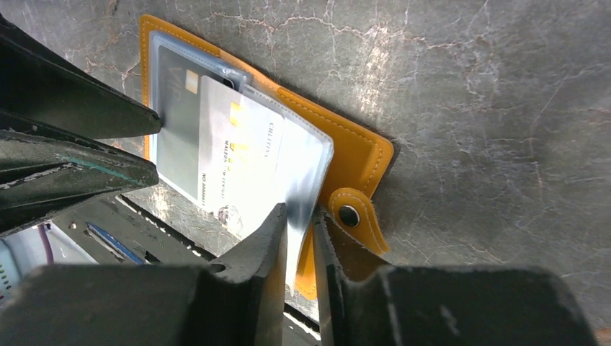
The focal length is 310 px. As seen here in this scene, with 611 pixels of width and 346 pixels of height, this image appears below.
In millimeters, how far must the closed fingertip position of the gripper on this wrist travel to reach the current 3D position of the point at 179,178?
95

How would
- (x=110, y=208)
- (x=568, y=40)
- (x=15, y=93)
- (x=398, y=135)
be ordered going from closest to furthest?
(x=568, y=40) < (x=398, y=135) < (x=15, y=93) < (x=110, y=208)

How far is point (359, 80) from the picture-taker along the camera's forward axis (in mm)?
126

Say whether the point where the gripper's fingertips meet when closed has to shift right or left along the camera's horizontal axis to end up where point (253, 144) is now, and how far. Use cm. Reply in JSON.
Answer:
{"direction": "left", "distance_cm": 2.2}

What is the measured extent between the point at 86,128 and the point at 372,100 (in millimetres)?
158

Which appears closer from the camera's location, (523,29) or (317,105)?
(523,29)

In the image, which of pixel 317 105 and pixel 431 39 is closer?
pixel 431 39

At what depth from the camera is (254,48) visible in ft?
0.488

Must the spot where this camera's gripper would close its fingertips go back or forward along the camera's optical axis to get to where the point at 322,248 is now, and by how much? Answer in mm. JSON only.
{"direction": "back", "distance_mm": 58}

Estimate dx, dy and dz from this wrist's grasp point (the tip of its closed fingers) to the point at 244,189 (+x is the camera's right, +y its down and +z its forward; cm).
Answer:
(-3.0, -0.9, 1.5)

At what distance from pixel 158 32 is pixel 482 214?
0.604ft

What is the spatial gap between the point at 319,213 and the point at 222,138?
0.069m

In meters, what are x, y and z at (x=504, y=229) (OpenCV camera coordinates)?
(0.074, 0.020, 0.113)

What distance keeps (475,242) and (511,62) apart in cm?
6.6

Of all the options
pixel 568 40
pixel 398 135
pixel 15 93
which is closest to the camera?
pixel 568 40

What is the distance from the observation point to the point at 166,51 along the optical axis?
0.553ft

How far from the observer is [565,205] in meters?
0.101

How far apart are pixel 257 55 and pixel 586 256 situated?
0.151m

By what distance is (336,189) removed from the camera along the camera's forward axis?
143mm

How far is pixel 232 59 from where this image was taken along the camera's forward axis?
15.6cm

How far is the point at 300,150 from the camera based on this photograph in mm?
133

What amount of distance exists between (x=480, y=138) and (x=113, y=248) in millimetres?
343

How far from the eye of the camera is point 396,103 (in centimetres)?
12.0

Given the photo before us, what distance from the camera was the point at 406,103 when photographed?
119 millimetres

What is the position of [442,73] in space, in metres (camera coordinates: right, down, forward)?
(0.048, -0.035, 0.109)

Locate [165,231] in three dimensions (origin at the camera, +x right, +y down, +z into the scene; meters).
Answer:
(-0.115, 0.048, 0.257)
